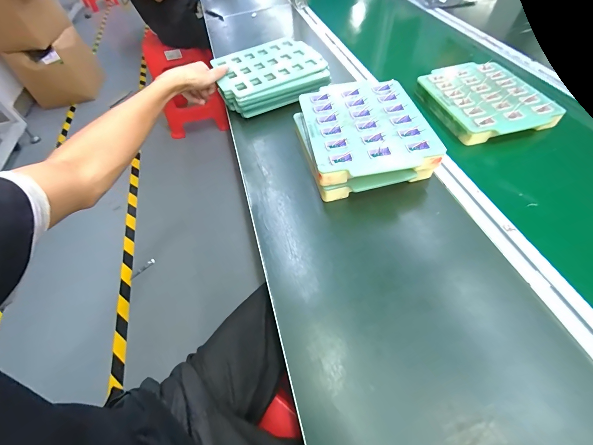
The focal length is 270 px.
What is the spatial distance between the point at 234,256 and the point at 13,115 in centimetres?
190.8

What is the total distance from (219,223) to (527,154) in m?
1.116

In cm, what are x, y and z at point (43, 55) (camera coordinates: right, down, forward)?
(-163.8, -108.5, 177.1)

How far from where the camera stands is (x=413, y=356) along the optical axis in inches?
11.70

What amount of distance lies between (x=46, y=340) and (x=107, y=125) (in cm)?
103.0

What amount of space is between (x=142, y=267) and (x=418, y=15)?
170.9cm

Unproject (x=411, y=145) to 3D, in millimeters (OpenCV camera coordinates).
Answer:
(165, -111, 391)

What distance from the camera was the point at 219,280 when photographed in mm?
1179

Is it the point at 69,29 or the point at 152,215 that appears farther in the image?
the point at 69,29

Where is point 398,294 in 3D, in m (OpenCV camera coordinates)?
(0.123, 0.087, 0.330)

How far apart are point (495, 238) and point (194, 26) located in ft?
5.433

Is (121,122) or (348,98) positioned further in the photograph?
(348,98)

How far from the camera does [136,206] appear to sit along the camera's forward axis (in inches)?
55.58

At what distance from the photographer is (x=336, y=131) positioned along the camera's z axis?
0.420 meters

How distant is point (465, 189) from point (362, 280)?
0.223 metres

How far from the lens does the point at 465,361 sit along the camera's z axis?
286 mm

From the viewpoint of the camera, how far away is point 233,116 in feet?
1.870

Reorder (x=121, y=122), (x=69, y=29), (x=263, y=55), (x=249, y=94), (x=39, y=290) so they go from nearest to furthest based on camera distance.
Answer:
(x=121, y=122) < (x=249, y=94) < (x=263, y=55) < (x=39, y=290) < (x=69, y=29)

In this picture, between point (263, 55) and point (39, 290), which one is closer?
point (263, 55)

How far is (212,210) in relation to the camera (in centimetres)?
130.5

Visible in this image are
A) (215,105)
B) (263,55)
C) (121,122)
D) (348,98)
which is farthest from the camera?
(215,105)

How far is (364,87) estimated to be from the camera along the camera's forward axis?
47.8 centimetres

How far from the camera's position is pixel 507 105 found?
0.494 metres
